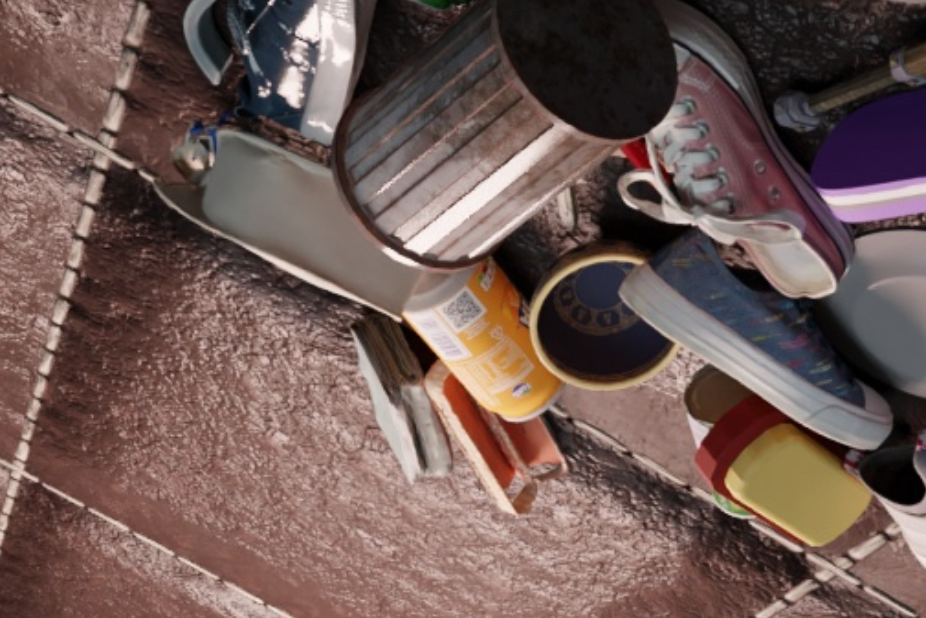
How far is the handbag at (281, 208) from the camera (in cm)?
122.1
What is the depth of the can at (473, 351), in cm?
129.2
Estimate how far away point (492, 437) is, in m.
1.385
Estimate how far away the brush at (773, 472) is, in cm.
125.5
